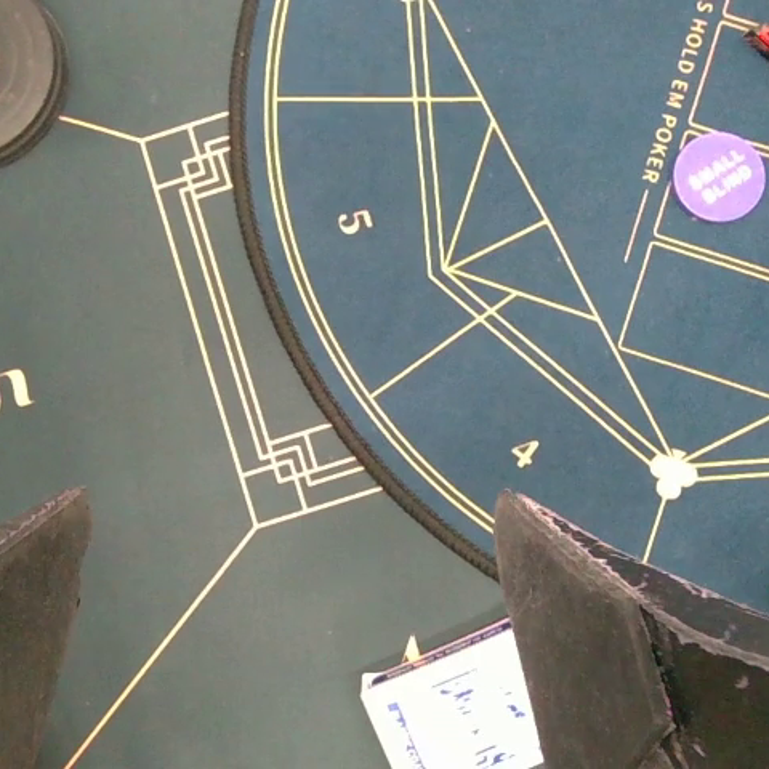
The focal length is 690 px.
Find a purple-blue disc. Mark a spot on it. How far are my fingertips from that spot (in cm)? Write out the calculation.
Where the fingertips would meet: pixel (290, 503), depth ~ 14.8 cm
Purple-blue disc: pixel (720, 167), depth ~ 35.7 cm
Ahead = object depth - fingertip depth = 35.7 - 14.8 = 20.9 cm
Right of the fingertips ~ 21.3 cm
Down from the fingertips ~ -14.1 cm
Distance = sqrt(ahead**2 + right**2 + down**2) = sqrt(20.9**2 + 21.3**2 + (-14.1)**2) = 33.0 cm
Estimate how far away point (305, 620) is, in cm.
35.9
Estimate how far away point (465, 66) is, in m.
0.368
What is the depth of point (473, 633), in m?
0.355
